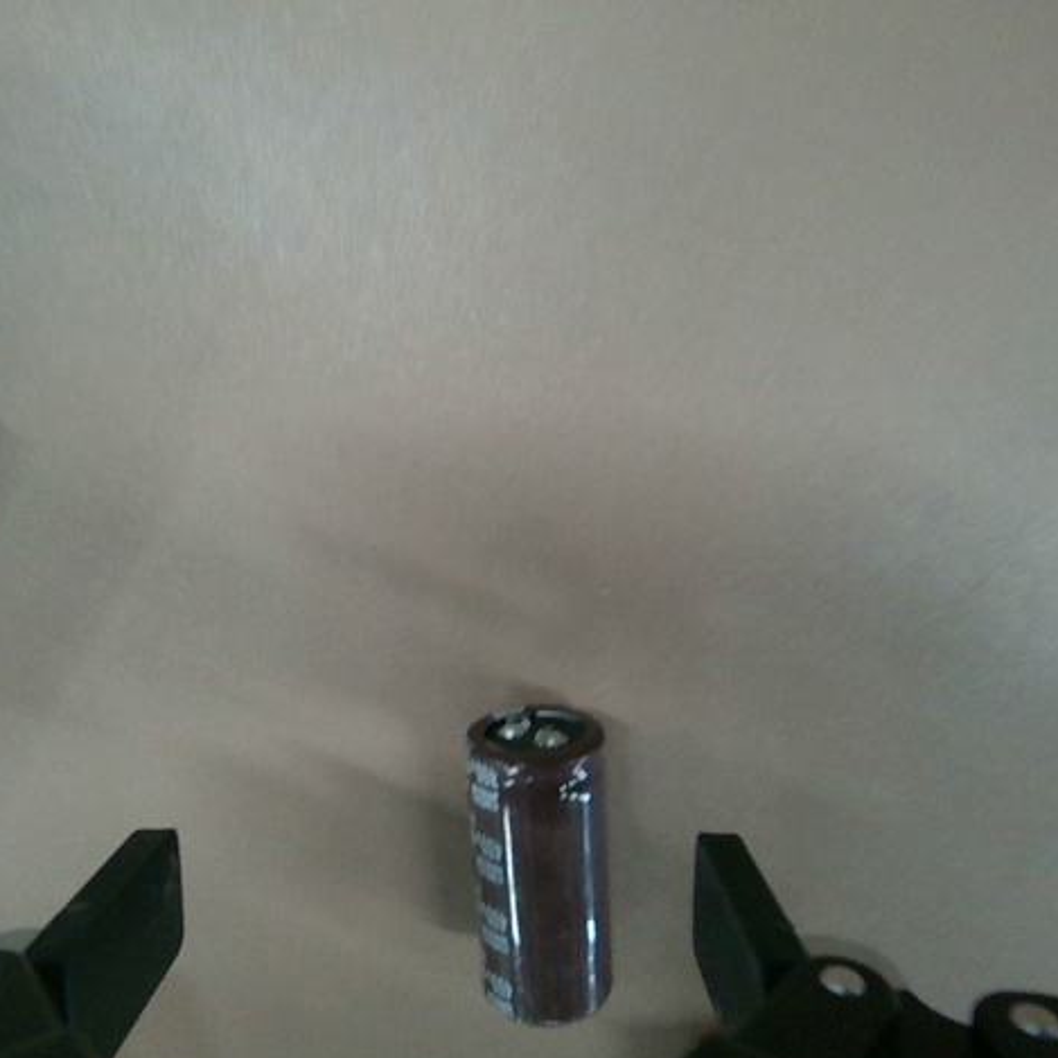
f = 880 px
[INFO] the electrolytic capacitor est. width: 0.027 m
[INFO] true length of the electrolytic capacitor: 0.066 m
